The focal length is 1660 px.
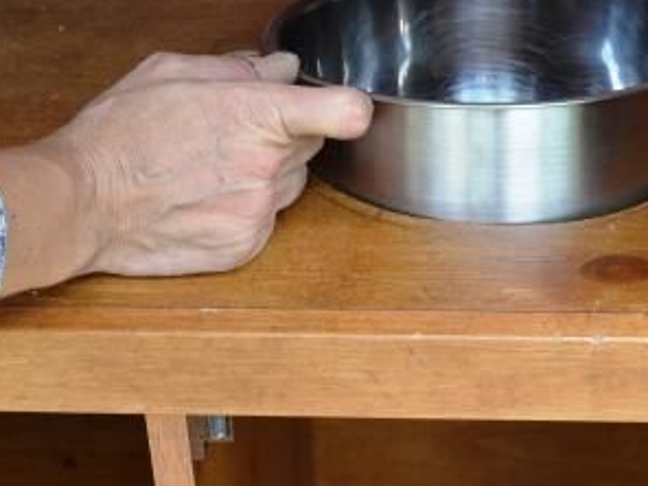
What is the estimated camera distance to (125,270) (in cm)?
80

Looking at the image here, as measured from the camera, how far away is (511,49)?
1.03 metres

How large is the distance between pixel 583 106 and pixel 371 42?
0.26 meters

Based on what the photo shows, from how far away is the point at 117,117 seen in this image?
2.61 feet

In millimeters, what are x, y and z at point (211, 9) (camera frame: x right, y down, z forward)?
(-73, -151, 1070)

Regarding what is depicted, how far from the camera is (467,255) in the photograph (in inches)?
31.4

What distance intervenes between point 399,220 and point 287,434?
468 mm

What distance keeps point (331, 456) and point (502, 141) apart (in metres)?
0.67

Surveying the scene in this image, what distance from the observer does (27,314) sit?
77 centimetres

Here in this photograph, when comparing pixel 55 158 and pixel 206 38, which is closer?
pixel 55 158

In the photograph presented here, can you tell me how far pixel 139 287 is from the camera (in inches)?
31.3

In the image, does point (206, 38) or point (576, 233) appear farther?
point (206, 38)

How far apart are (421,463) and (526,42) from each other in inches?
19.4

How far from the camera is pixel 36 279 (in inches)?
29.6

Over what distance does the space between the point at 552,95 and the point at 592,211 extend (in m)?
0.23

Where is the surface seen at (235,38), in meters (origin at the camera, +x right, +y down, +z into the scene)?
(-0.05, -0.13, 1.02)

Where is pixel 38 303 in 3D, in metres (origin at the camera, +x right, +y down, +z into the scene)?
(-0.14, 0.03, 0.78)

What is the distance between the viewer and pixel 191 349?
29.9 inches

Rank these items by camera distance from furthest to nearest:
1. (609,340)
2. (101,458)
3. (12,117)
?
(101,458)
(12,117)
(609,340)

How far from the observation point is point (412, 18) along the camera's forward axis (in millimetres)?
1028

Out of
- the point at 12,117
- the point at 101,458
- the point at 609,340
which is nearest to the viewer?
the point at 609,340

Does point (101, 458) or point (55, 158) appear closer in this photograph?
point (55, 158)

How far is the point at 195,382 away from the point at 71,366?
6cm
